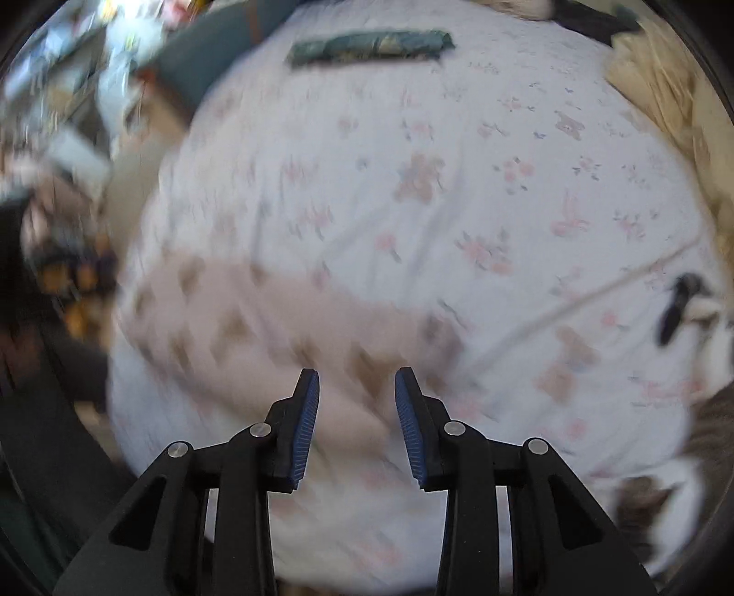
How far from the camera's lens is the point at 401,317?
227mm

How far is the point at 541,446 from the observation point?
6.0 centimetres

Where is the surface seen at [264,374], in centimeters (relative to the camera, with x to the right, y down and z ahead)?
(-7.5, 5.8, 22.1)

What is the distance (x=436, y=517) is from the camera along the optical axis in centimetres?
16.7

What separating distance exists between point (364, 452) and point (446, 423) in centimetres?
14.6

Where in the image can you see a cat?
(688, 458)

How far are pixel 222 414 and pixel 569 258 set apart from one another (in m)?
0.34

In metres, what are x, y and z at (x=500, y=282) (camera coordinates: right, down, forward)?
(0.120, -0.019, 0.214)

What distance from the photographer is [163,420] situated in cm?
24.6

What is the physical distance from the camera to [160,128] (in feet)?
2.12

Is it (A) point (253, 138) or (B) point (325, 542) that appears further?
(A) point (253, 138)

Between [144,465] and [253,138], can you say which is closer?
[144,465]

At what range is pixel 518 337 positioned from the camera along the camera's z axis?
19.4 cm

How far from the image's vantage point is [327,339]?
0.760ft

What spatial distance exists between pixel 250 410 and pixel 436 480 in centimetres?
19.7

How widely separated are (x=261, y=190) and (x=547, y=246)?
12.22 inches

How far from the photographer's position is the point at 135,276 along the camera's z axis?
1.016 ft

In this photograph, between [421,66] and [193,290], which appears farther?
[421,66]
